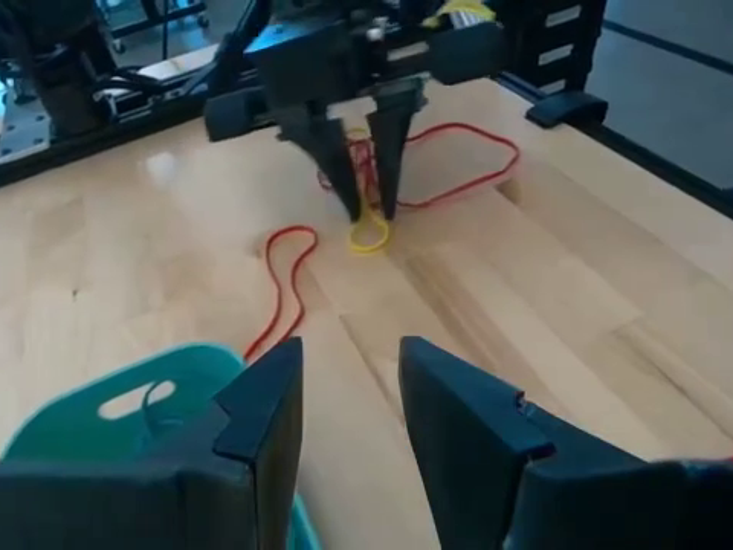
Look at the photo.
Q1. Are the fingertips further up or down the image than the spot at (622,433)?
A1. Up.

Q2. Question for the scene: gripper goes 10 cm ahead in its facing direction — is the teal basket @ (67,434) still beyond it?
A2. No.

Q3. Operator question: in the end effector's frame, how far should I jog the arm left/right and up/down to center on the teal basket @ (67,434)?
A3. Left 11.3 cm; down 7.7 cm.

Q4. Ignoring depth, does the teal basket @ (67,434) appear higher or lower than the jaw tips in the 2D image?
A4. Lower.

